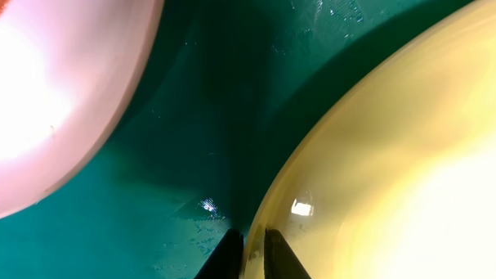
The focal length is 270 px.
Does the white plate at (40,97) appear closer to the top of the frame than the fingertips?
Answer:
yes
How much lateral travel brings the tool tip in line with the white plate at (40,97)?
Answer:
58 mm left
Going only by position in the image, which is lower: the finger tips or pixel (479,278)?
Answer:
pixel (479,278)
